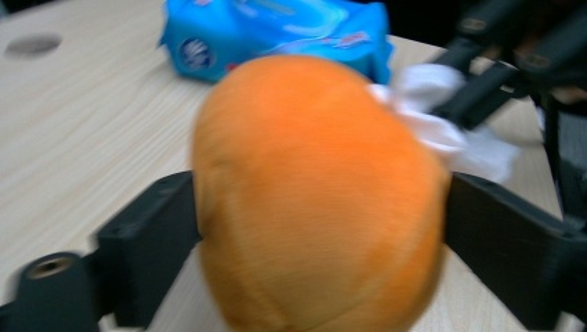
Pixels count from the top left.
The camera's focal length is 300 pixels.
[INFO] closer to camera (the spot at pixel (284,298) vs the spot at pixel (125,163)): the spot at pixel (284,298)
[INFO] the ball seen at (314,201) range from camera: 3.1 inches
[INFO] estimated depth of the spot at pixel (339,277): 2.9 inches
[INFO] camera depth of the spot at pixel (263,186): 3.1 inches
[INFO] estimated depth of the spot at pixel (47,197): 7.7 inches
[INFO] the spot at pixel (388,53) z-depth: 11.9 inches
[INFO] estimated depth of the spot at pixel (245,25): 9.9 inches
